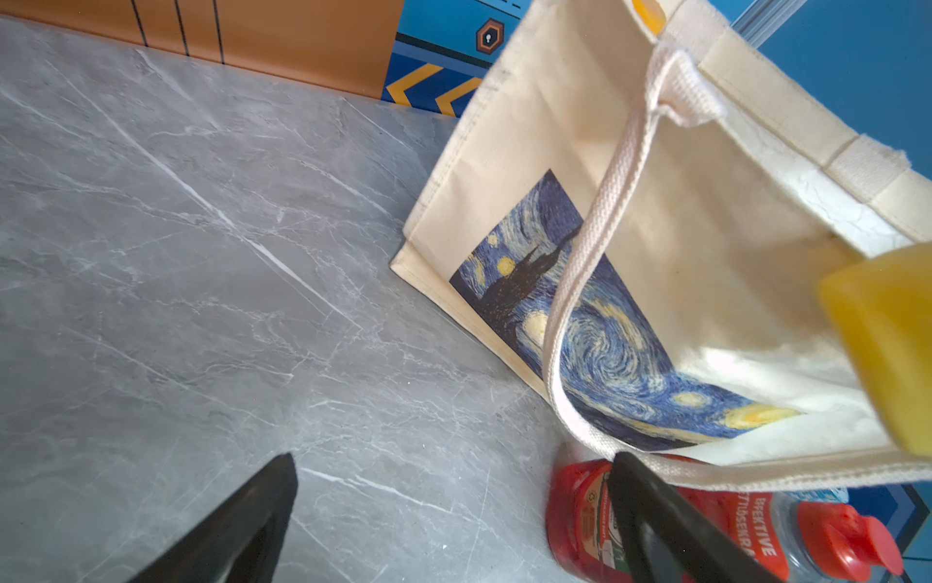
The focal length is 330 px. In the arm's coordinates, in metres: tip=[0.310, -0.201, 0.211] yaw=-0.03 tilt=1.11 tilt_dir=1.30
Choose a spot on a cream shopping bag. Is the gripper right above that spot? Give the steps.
Cream shopping bag: pixel (555, 151)
Where the gripper would land: (344, 499)
Error right in the image ≈ 0.058 m
Error up in the image ≈ 0.157 m
Image right, in the arm's axes = (cos(yaw), sin(yaw)) = (cos(-0.03), sin(-0.03)) = (1.000, -0.030)
Image up, in the arm's axes = (-sin(yaw), cos(yaw)) = (0.030, 1.000)
Move = error right * image right + error up * image up = 0.058 * (1.000, -0.030) + 0.157 * (0.030, 1.000) = (0.063, 0.155) m
Goal = tip + move = (0.310, -0.201) + (0.063, 0.155) = (0.373, -0.046) m
Distance to move = sqrt(0.063^2 + 0.155^2) = 0.167 m
Lined up (within 0.02 m)? 0.167 >= 0.02, so no
